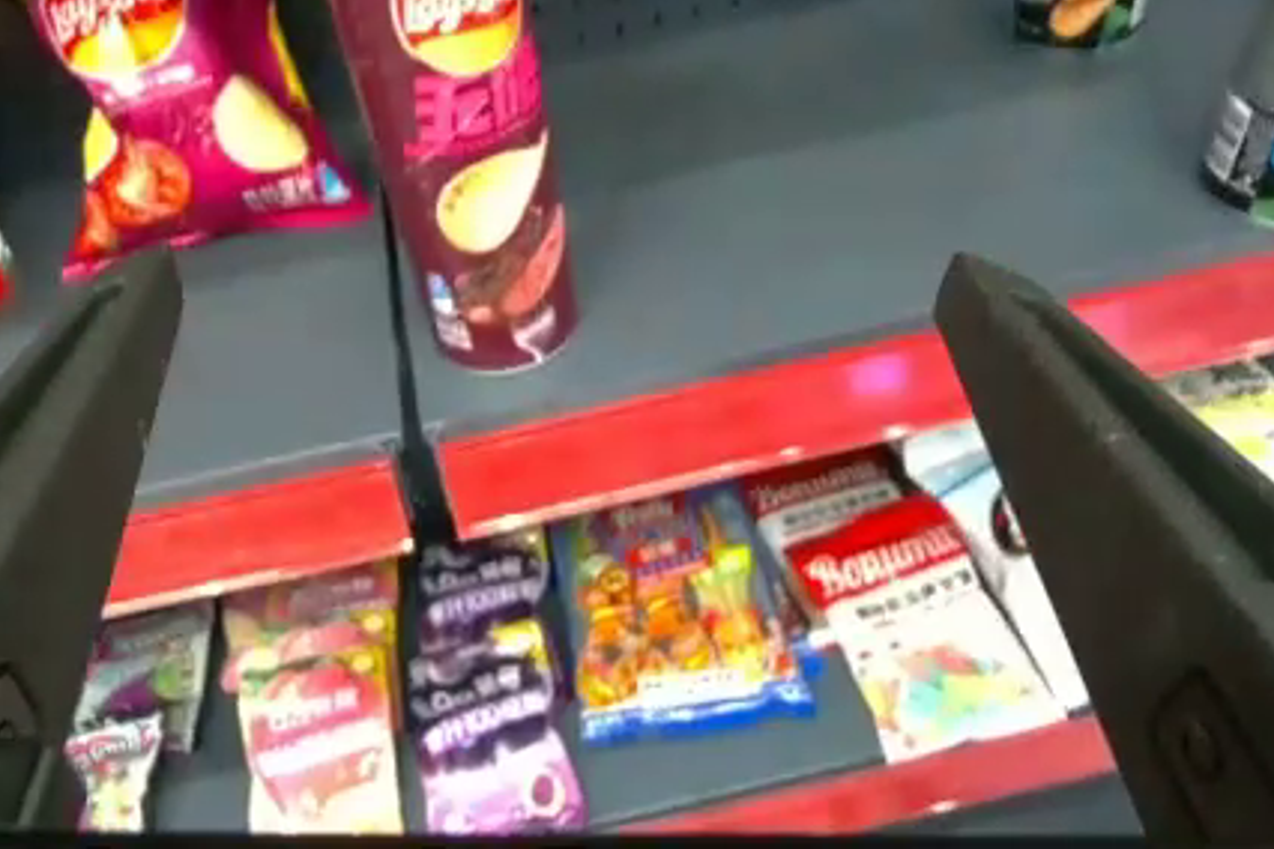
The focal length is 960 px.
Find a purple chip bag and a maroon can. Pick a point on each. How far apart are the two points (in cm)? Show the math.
Purple chip bag: pixel (162, 58), depth ≈ 46.5 cm
Maroon can: pixel (447, 73), depth ≈ 31.4 cm
Difference across the image ≈ 15.5 cm
Depth difference = 46.5 - 31.4 = 15.1 cm
Distance = √(difference across the image² + depth difference²) = √(15.5² + 15.1²) = 21.6 cm
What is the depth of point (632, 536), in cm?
77.3
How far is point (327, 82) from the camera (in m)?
0.59
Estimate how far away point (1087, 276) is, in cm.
38.2
